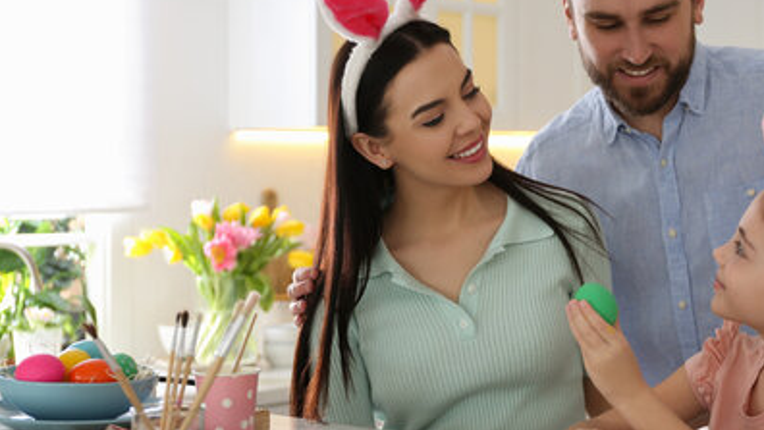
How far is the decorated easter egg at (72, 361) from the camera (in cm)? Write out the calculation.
Opposite edges: (65, 371), (89, 354)
Real span: about 3.9 cm
Apparent span = sqrt((89 - 65)^2 + (371 - 354)^2) = 29 px
Focal length: about 1450 px
Depth = focal length * real span / apparent span = 1450 * 3.9 / 29 = 195.0 cm
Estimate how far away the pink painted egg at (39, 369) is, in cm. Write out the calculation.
Opposite edges: (14, 369), (66, 370)
Real span: about 6.8 cm
Apparent span = sqrt((66 - 14)^2 + (370 - 369)^2) = 52 px
Depth = focal length * real span / apparent span = 1450 * 6.8 / 52 = 189.6 cm
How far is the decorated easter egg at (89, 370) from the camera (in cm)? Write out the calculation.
Opposite edges: (68, 378), (115, 378)
Real span: about 6.2 cm
Apparent span = 115 - 68 = 47 px
Depth = focal length * real span / apparent span = 1450 * 6.2 / 47 = 191.3 cm
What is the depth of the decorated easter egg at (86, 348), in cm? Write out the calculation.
Opposite edges: (71, 344), (99, 356)
Real span: about 4.2 cm
Apparent span = sqrt((99 - 71)^2 + (356 - 344)^2) = 30 px
Depth = focal length * real span / apparent span = 1450 * 4.2 / 30 = 203.0 cm
